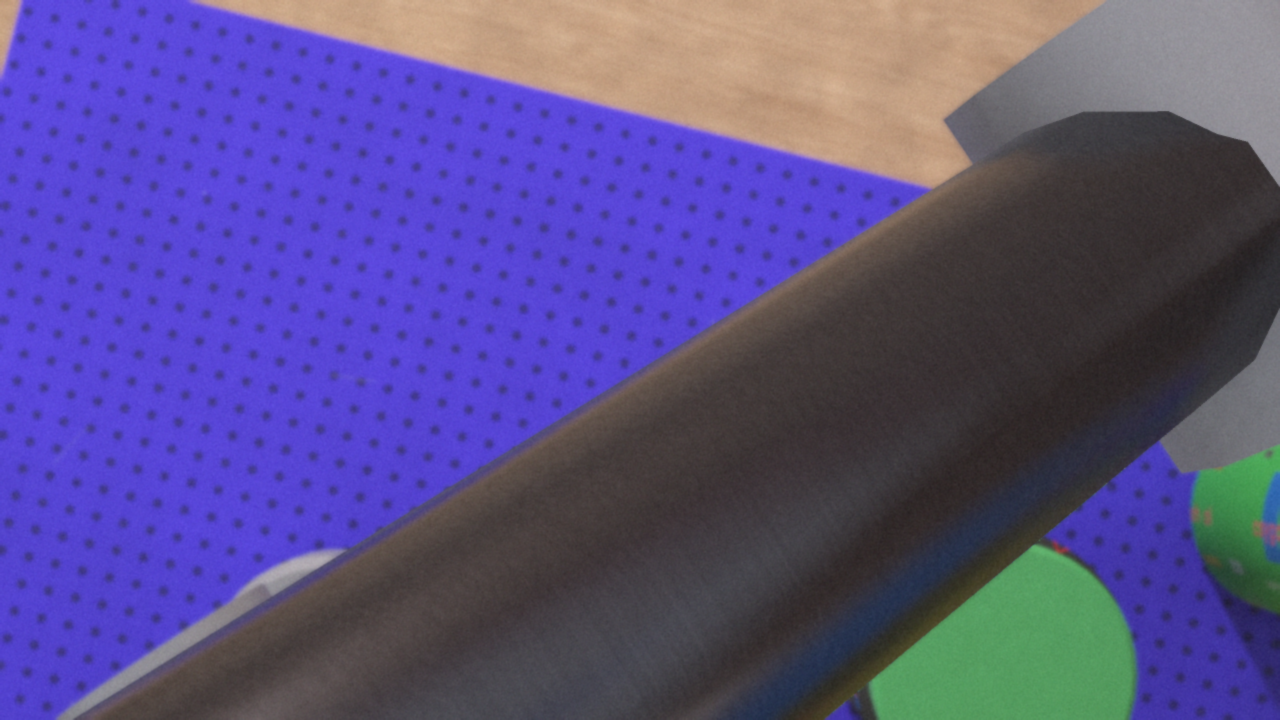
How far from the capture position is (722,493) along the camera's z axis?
200 millimetres

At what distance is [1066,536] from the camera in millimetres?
650

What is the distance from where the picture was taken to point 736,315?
23.4 centimetres

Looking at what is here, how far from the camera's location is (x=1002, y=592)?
54.2 cm

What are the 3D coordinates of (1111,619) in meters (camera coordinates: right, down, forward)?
(0.146, 0.080, 0.541)

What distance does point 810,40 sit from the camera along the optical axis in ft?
5.266

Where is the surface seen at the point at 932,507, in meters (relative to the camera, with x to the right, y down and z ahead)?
(0.036, 0.018, 0.214)

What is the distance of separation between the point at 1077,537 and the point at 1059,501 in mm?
432

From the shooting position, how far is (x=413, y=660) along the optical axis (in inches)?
7.07

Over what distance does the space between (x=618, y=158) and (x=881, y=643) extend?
0.455m

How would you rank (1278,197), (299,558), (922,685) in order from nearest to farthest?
(1278,197)
(922,685)
(299,558)

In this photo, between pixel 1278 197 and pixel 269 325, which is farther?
pixel 269 325

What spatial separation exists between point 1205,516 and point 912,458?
1.474 feet

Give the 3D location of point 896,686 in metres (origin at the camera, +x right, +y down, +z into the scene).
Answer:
(0.079, 0.101, 0.541)

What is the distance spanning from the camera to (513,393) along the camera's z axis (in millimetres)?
652

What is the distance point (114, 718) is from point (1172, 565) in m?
0.537

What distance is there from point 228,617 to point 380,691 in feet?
0.985

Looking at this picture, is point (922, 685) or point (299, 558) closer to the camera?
point (922, 685)

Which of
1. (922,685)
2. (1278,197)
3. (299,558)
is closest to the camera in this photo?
(1278,197)

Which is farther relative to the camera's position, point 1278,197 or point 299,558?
point 299,558

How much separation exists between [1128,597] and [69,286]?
0.410 metres

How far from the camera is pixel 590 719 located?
0.183 metres

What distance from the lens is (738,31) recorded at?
1606mm
